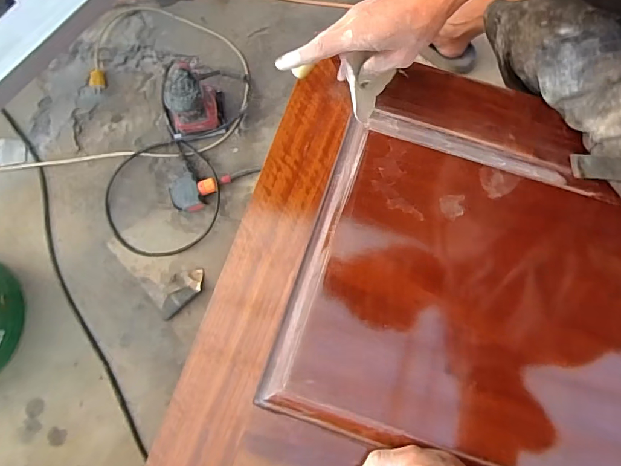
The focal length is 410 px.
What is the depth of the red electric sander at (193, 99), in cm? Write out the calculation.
Endpoints: (180, 60), (180, 139)
Real size ~ 16.9 cm
Size in the image = 139 - 60 = 79 px
Depth = focal length * real size / size in the image = 410 * 16.9 / 79 = 87.7 cm
